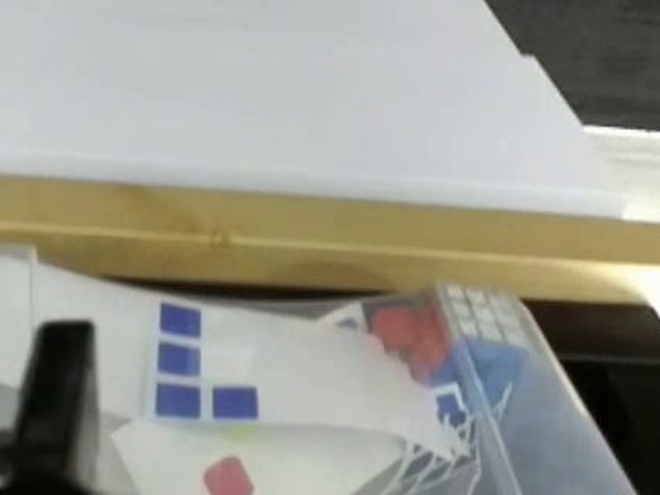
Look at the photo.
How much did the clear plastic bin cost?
I can't tell the bin's price from a photo.

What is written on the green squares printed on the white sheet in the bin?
The squares are blue, and they're blank.

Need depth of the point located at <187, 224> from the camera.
17.8 inches

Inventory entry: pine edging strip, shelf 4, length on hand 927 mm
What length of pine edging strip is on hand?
927 mm

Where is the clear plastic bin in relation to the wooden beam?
The clear plastic bin is just below the wooden beam in the view.

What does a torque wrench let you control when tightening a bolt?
How much turning force is applied

